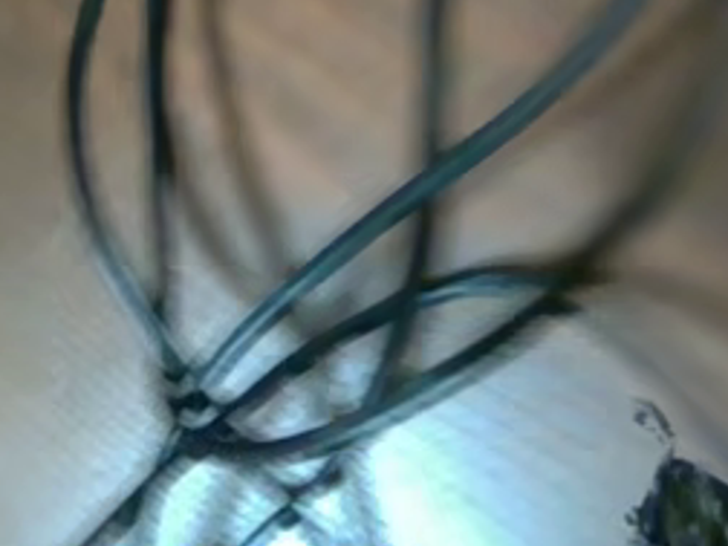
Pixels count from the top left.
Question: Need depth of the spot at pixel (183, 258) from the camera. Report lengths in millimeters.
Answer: 219 millimeters

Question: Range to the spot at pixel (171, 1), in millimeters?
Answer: 217 millimeters

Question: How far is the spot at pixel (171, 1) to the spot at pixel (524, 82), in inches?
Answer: 3.4 inches

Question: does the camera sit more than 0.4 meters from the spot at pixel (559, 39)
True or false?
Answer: false

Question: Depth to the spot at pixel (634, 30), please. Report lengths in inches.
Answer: 7.2 inches

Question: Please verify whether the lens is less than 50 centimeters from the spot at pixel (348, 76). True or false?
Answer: true

